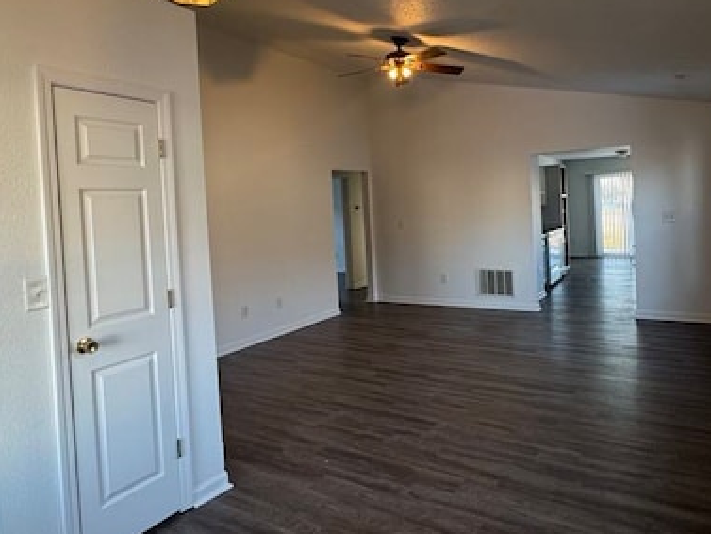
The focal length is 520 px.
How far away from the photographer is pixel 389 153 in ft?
24.9

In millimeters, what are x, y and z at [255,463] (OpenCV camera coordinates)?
(-571, 1143, 3292)

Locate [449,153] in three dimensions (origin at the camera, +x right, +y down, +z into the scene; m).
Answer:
(1.36, -1.63, 7.09)

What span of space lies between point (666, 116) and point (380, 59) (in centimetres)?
336

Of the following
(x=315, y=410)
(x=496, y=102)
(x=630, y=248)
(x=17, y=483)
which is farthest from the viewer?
(x=630, y=248)

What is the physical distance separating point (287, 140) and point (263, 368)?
109 inches

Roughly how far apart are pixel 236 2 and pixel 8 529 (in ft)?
12.8

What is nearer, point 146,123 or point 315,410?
point 146,123

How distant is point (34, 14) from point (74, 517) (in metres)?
2.11

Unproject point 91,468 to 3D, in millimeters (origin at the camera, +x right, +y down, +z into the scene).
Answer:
(-1134, 859, 2489)

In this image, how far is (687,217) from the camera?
5564 millimetres

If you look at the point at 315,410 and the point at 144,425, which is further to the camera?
the point at 315,410

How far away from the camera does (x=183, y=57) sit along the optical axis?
2736 mm

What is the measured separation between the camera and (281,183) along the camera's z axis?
628 cm

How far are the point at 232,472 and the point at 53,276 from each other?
1.55m

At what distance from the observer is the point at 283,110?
244 inches

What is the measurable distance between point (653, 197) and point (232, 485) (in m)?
5.36

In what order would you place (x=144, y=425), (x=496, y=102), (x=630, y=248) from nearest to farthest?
(x=144, y=425), (x=496, y=102), (x=630, y=248)

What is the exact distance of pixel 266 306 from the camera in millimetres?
6169

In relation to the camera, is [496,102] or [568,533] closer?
[568,533]

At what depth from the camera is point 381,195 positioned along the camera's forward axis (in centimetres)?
782

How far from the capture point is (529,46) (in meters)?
3.74

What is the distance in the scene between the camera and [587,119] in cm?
598
